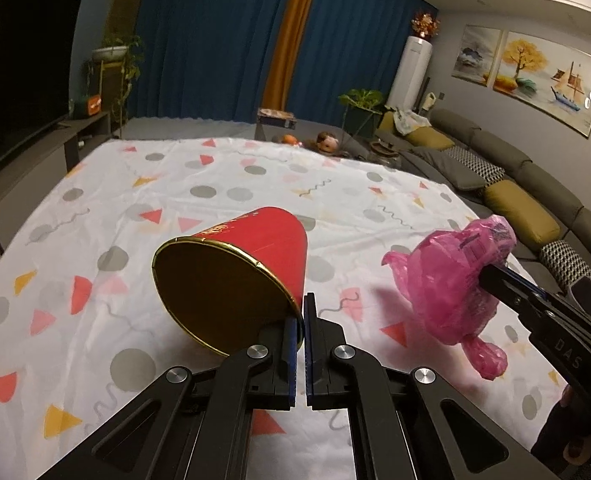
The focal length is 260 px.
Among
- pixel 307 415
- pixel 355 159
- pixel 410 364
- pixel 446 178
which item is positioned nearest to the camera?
pixel 307 415

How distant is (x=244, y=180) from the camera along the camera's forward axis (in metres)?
0.330

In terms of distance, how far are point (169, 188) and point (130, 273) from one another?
13.8 centimetres

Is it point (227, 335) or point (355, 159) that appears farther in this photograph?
point (355, 159)

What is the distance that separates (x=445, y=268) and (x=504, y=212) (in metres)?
1.846

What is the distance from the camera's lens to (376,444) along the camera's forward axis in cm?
4.2

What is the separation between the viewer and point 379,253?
0.894 ft

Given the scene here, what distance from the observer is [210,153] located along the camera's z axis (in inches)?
14.84

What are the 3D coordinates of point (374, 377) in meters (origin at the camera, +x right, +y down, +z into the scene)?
(0.023, 0.040, 0.065)

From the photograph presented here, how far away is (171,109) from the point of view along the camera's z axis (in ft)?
8.219

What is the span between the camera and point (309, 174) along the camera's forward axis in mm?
391

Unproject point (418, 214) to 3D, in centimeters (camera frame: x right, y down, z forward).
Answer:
(19.8, -4.0, 38.1)

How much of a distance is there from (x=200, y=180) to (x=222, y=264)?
0.201 meters

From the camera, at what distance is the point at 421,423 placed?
1.98 inches

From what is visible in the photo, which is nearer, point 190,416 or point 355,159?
point 190,416

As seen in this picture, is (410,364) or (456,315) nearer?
(456,315)

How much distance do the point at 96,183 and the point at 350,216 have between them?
1.106ft

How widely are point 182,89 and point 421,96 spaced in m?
3.008

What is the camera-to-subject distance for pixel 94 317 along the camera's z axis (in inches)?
5.37

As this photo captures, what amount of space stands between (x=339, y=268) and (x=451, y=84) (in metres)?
3.325

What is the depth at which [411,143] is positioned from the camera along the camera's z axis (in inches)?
88.33

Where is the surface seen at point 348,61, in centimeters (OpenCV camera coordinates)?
(63.6, -219.3, 256.4)

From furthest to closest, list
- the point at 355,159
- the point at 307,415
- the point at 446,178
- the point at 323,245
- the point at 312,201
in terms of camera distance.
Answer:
the point at 446,178
the point at 355,159
the point at 312,201
the point at 323,245
the point at 307,415
